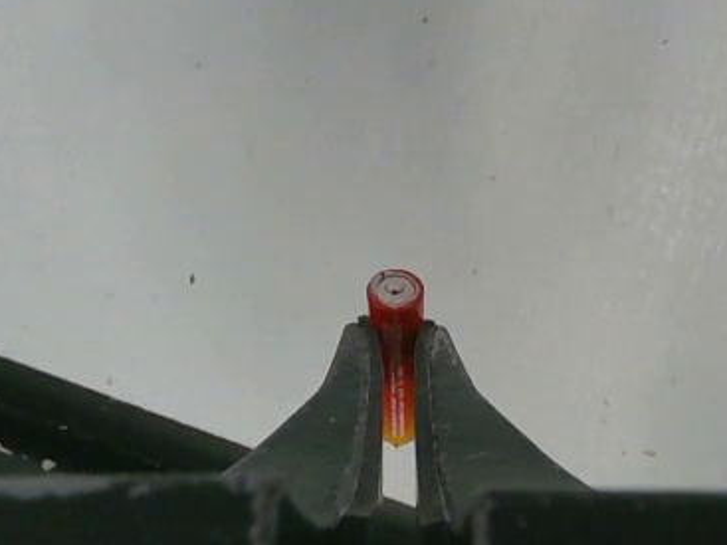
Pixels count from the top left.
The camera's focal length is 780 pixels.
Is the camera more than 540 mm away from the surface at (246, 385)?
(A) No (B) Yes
A
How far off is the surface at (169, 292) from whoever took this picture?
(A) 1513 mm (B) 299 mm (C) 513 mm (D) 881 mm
B
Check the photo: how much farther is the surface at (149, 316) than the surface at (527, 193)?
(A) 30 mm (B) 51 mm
B
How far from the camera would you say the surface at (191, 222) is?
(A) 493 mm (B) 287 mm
B
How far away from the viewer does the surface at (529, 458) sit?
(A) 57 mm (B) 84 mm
B
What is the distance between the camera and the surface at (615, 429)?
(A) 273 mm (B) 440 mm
A
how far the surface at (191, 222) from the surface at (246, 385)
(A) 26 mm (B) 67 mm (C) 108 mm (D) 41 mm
B
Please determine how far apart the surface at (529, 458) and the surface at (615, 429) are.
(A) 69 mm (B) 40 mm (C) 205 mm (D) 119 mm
C
